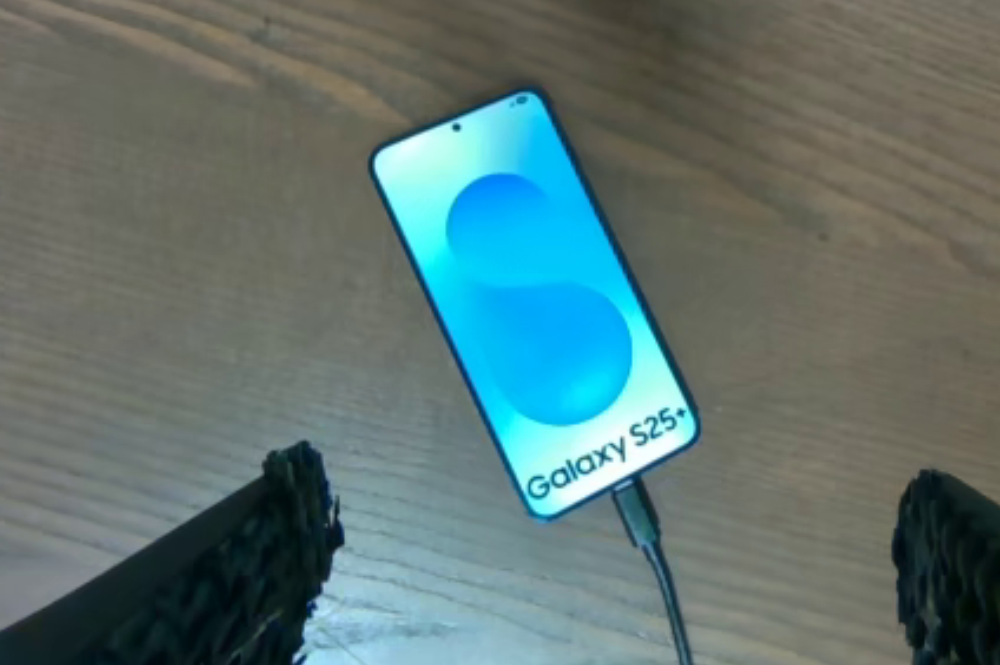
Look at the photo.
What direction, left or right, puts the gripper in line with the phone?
Left
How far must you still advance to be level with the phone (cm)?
Approximately 18.9 centimeters
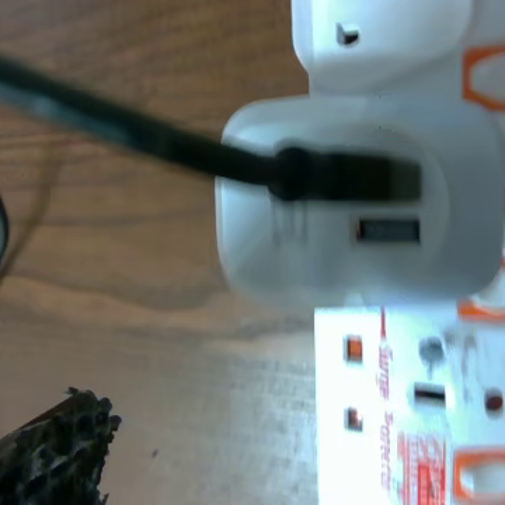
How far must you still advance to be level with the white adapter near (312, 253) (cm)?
Approximately 1.9 centimeters
